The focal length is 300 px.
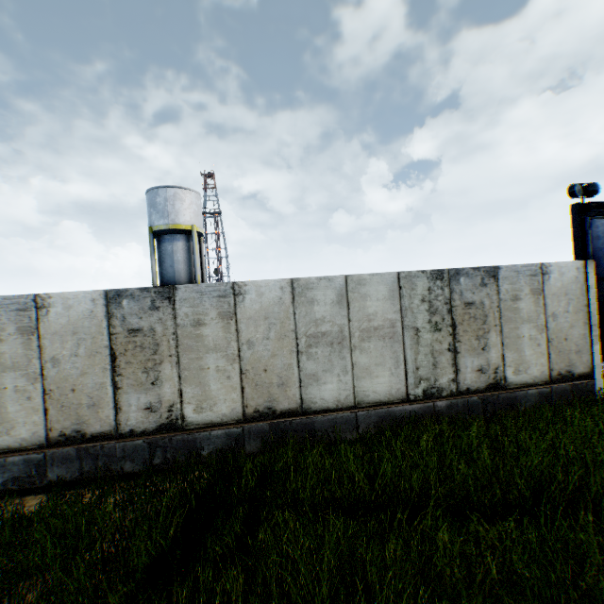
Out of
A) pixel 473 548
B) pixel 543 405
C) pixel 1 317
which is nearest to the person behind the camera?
pixel 473 548

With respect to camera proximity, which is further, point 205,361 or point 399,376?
point 399,376

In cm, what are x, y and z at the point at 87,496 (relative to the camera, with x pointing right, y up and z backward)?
(-394, -358, -554)

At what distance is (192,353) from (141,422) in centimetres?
167

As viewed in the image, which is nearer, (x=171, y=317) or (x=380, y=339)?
(x=171, y=317)

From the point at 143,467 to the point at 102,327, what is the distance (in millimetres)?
2745

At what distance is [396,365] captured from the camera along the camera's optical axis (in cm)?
679

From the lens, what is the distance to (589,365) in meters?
7.51

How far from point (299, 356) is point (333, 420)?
62.2 inches

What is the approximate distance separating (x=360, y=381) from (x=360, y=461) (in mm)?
1749

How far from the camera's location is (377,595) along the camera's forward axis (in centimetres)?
296

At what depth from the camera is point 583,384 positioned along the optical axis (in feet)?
24.4

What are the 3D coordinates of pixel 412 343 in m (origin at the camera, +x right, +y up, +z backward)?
(2.51, -0.95, -6.85)

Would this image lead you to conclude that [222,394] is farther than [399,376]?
No

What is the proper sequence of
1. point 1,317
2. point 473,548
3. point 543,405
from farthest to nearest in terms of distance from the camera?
point 543,405 → point 1,317 → point 473,548

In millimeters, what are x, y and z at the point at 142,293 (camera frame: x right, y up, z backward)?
(-3180, 160, -6039)

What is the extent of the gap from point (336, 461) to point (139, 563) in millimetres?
3398

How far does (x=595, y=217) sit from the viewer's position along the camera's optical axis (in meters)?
11.4

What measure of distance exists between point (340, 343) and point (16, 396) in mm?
6352

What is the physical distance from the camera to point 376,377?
22.0ft

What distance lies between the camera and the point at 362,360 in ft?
21.9

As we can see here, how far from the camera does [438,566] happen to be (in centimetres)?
317

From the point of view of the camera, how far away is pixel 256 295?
6355 millimetres
